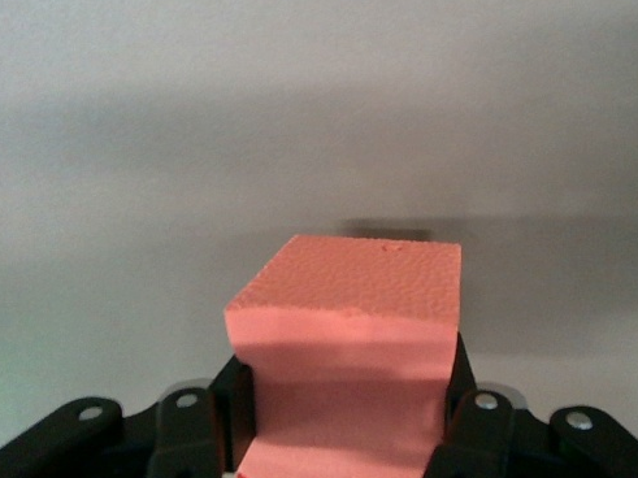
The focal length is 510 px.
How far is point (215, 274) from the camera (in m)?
0.213
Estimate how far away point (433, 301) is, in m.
0.126
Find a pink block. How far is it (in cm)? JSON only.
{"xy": [343, 325], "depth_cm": 12.0}
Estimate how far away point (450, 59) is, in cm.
17.3
